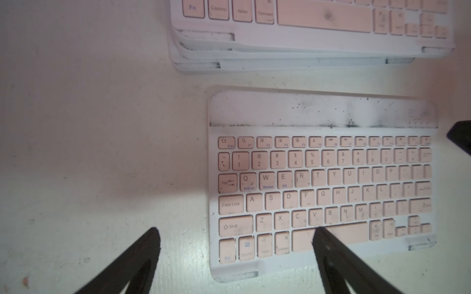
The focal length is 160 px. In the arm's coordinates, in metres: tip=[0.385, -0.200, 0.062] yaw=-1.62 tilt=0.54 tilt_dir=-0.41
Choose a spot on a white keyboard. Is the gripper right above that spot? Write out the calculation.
White keyboard: at (316, 160)
Where the gripper would land: (224, 209)
Error right in the picture ~ 0.088 m
Error up in the picture ~ 0.038 m
Picture right, in the arm's axes = (cos(yaw), sin(yaw)) = (cos(-1.62), sin(-1.62)) = (-0.049, -0.999)
Picture up, in the arm's axes = (-sin(yaw), cos(yaw)) = (0.999, -0.049)
Move = error right * picture right + error up * picture up = 0.088 * (-0.049, -0.999) + 0.038 * (0.999, -0.049) = (0.034, -0.090) m
Target = tip + move = (0.385, -0.200) + (0.034, -0.090) = (0.419, -0.290) m
Distance to move = sqrt(0.034**2 + (-0.090)**2) = 0.096 m
Lined up (within 0.02 m)? 0.096 >= 0.02, so no
